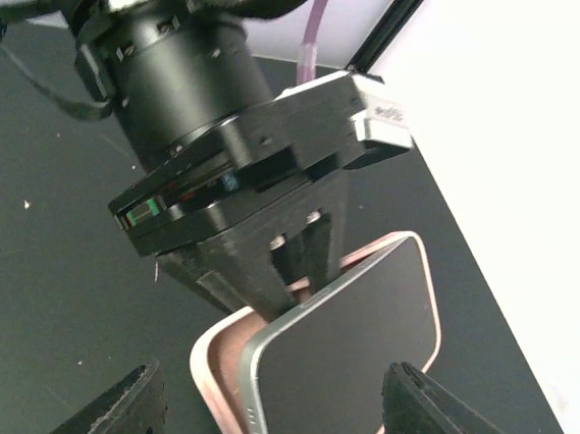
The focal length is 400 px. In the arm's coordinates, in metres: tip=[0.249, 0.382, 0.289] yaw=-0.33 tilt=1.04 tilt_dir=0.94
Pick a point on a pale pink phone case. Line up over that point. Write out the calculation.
Pale pink phone case: at (217, 350)
Spot straight below the gripper: (205, 411)
Error right in the picture ≈ 0.002 m
Error up in the picture ≈ 0.020 m
Picture right, in the arm's axes = (cos(yaw), sin(yaw)) = (cos(-0.33), sin(-0.33)) = (0.946, -0.324)
Picture up, in the arm's axes = (-sin(yaw), cos(yaw)) = (0.324, 0.946)
Move = error right · picture right + error up · picture up = 0.002 · (0.946, -0.324) + 0.020 · (0.324, 0.946) = (0.008, 0.018) m
Target = tip + move = (0.249, 0.382) + (0.008, 0.018) = (0.257, 0.400) m
Distance to move = √(0.008² + 0.018²) = 0.01970 m
Already lined up (within 0.02 m)? 0.01970 < 0.02, so yes
